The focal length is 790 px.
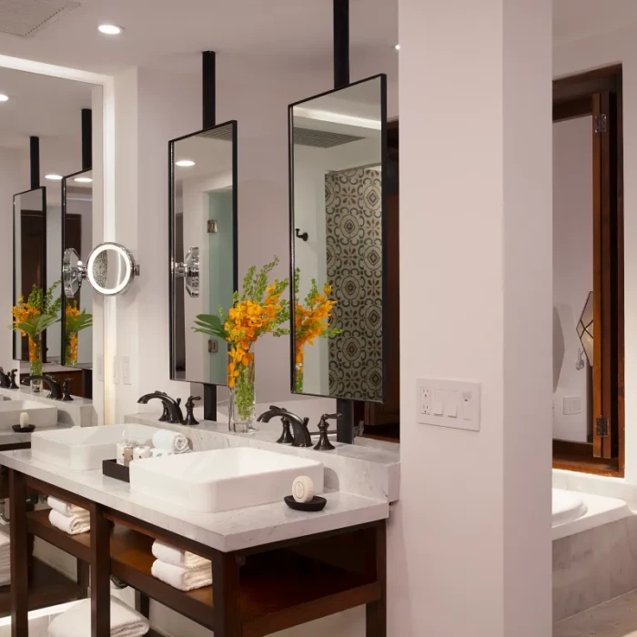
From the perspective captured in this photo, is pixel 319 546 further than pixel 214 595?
Yes

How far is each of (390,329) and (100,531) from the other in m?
2.03

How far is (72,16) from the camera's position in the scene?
9.14 ft

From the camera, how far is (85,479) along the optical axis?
8.11 ft

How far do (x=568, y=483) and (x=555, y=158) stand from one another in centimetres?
141

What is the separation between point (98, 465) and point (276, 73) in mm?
1878

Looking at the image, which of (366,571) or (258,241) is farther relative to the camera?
(258,241)

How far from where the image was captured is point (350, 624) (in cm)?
235

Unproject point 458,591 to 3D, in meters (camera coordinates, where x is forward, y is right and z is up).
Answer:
(1.96, 0.35, -0.68)

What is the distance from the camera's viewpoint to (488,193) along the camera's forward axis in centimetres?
188

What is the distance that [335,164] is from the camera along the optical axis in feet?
8.57

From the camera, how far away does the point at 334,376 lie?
259 cm

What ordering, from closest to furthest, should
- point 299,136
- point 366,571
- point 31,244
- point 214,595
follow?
point 214,595 → point 366,571 → point 299,136 → point 31,244

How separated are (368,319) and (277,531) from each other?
2.63 ft

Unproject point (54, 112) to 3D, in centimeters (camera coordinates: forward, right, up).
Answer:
(333, -112, 87)

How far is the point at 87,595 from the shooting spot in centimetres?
315

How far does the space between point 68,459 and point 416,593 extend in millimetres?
1258

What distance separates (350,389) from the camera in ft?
8.27

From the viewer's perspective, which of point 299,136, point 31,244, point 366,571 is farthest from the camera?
point 31,244

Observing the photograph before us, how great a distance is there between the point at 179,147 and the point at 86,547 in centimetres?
171

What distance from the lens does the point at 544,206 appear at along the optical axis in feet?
6.44

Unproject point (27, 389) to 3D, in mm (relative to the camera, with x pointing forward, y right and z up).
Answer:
(3207, -1186, -291)

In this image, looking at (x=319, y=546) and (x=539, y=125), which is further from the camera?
(x=319, y=546)
